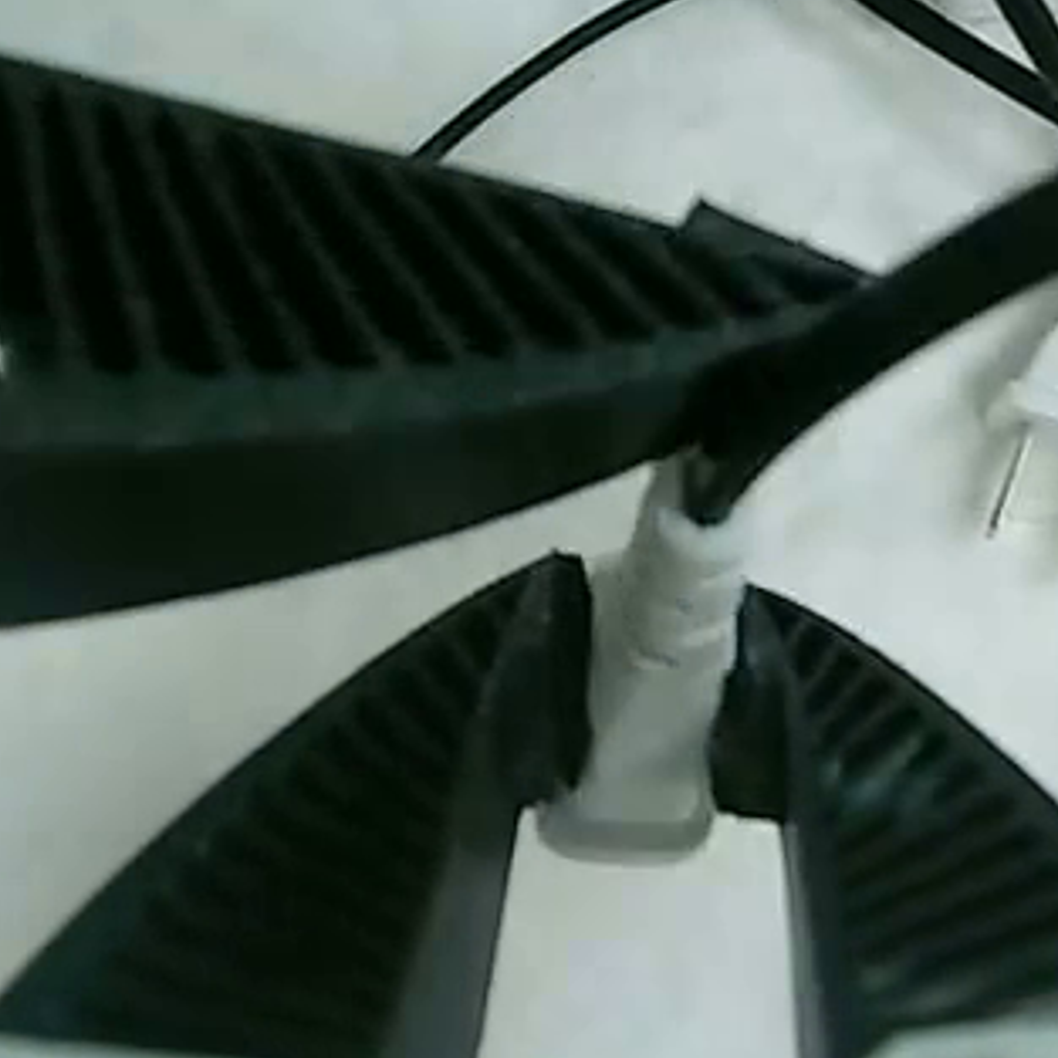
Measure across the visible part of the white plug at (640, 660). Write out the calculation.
Real size ~ 1.1 cm
Edges: (594, 651), (723, 677)
Apparent size = sqrt((723 - 594)**2 + (677 - 651)**2) = 132 px
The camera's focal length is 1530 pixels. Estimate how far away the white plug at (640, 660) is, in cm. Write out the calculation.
Depth = focal length * real size / apparent size = 1530 * 1.1 / 132 = 12.8 cm
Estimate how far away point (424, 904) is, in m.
0.092
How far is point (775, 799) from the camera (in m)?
0.112
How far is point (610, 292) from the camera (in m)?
0.092
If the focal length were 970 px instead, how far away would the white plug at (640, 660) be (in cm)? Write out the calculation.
Depth = focal length * real size / apparent size = 970 * 1.1 / 132 = 8.1 cm
